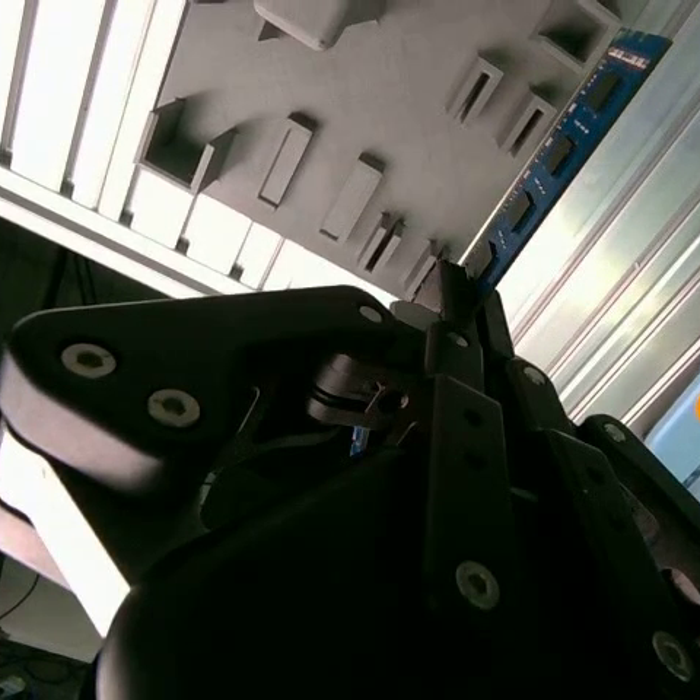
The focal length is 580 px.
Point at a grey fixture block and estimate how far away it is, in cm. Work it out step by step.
Pixel: (365, 178)
Endpoints: (331, 237), (374, 161)
Span in pixels = √((374 - 331)² + (237 - 161)²) = 87 px
True span ≈ 5.6 cm
Depth = focal length · true span / span in pixels = 580 · 5.6 / 87 = 37.3 cm
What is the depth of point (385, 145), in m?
0.349
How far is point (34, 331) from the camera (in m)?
0.072
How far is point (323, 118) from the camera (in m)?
0.341
